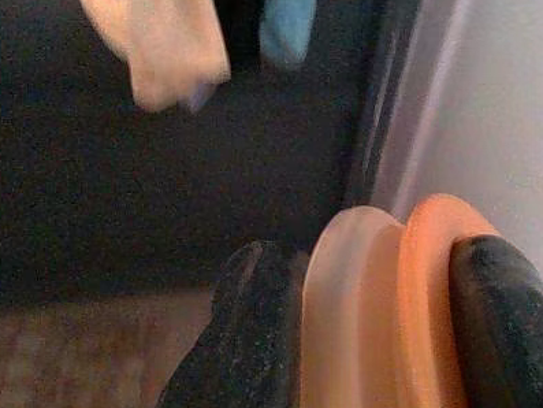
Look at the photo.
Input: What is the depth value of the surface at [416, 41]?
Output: about 79.2cm
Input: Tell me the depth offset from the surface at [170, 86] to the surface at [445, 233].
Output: about -35.6cm
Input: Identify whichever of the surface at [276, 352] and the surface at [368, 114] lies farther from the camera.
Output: the surface at [368, 114]
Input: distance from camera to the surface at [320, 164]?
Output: about 95.1cm
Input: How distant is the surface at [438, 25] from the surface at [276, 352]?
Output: about 76.0cm
